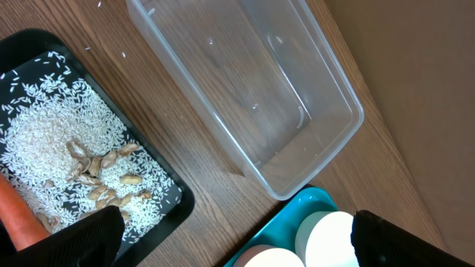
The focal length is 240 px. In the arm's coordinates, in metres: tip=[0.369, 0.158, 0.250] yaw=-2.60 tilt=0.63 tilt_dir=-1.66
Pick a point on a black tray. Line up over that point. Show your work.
Black tray: at (32, 41)
Spot straight below the gripper: (163, 165)
Error right in the picture ≈ -0.142 m
Error up in the picture ≈ 0.138 m
Picture right, in the arm's axes = (cos(yaw), sin(yaw)) = (cos(-2.60), sin(-2.60)) = (-0.857, -0.516)
Picture up, in the arm's axes = (-sin(yaw), cos(yaw)) = (0.516, -0.857)
Move = error right × picture right + error up × picture up = -0.142 × (-0.857, -0.516) + 0.138 × (0.516, -0.857) = (0.193, -0.045) m
Goal = tip + move = (0.369, 0.158) + (0.193, -0.045) = (0.562, 0.113) m
Distance to move = √(0.193² + (-0.045)²) = 0.198 m
Lined up before moving (within 0.02 m)? 0.198 ≥ 0.02, so no
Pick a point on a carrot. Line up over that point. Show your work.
Carrot: at (27, 231)
Spot straight below the gripper: (163, 165)
Error right in the picture ≈ -0.140 m
Error up in the picture ≈ -0.064 m
Picture right, in the arm's axes = (cos(yaw), sin(yaw)) = (cos(-2.60), sin(-2.60)) = (-0.857, -0.516)
Picture up, in the arm's axes = (-sin(yaw), cos(yaw)) = (0.516, -0.857)
Move = error right × picture right + error up × picture up = -0.140 × (-0.857, -0.516) + (-0.064) × (0.516, -0.857) = (0.087, 0.127) m
Goal = tip + move = (0.369, 0.158) + (0.087, 0.127) = (0.456, 0.285) m
Distance to move = √(0.087² + 0.127²) = 0.154 m
Lined up before moving (within 0.02 m)? 0.154 ≥ 0.02, so no
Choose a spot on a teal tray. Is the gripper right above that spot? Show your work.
Teal tray: at (310, 201)
Spot straight below the gripper: (163, 165)
Error right in the picture ≈ 0.247 m
Error up in the picture ≈ -0.069 m
Picture right, in the arm's axes = (cos(yaw), sin(yaw)) = (cos(-2.60), sin(-2.60)) = (-0.857, -0.516)
Picture up, in the arm's axes = (-sin(yaw), cos(yaw)) = (0.516, -0.857)
Move = error right × picture right + error up × picture up = 0.247 × (-0.857, -0.516) + (-0.069) × (0.516, -0.857) = (-0.247, -0.068) m
Goal = tip + move = (0.369, 0.158) + (-0.247, -0.068) = (0.122, 0.090) m
Distance to move = √((-0.247)² + (-0.068)²) = 0.256 m
Lined up (within 0.02 m)? 0.256 ≥ 0.02, so no
